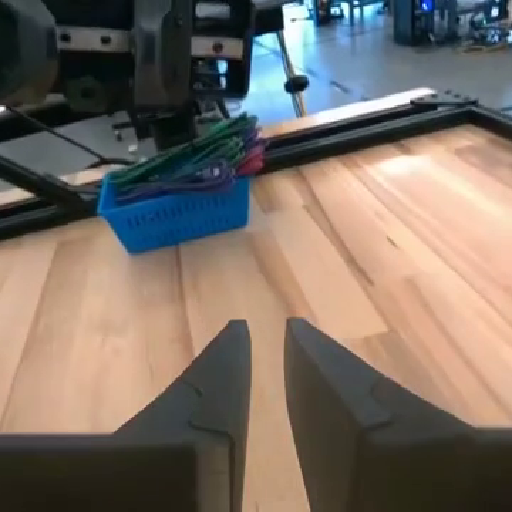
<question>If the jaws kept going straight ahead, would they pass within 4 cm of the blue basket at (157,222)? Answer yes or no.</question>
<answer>no</answer>
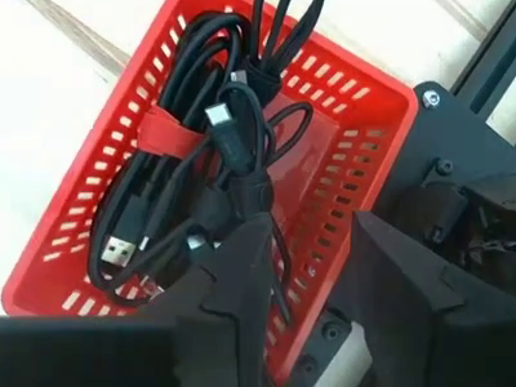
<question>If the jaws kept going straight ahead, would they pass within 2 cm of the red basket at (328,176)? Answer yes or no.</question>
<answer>no</answer>
